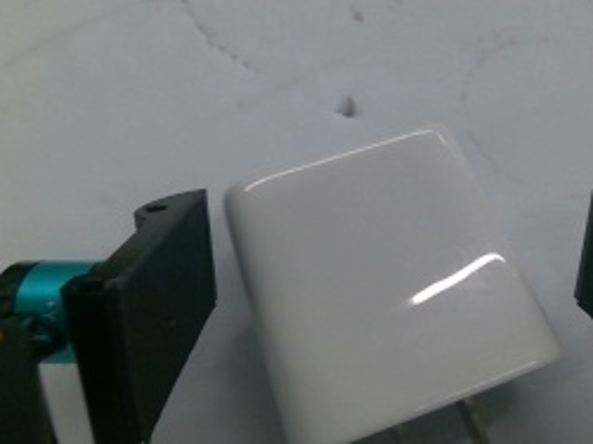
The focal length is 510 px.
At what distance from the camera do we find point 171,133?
13.2 cm

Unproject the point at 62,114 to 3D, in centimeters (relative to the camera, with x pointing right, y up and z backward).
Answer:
(-6.0, 2.8, -13.8)

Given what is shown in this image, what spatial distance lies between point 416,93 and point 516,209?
0.04 meters

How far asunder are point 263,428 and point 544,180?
0.277ft

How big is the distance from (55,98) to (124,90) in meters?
0.02

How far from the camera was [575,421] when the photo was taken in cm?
9.4

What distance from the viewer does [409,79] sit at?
134mm

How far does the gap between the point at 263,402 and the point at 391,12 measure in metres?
0.11

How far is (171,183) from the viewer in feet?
0.41

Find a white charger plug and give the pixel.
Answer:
(388, 289)

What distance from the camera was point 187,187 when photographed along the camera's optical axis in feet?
0.41

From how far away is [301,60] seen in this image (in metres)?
0.14

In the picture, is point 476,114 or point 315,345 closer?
point 315,345

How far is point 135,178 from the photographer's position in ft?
0.42

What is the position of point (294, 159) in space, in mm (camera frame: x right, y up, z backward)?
(0, 15, -126)

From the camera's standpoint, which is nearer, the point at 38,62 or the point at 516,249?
the point at 516,249

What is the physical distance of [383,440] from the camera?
0.319 feet
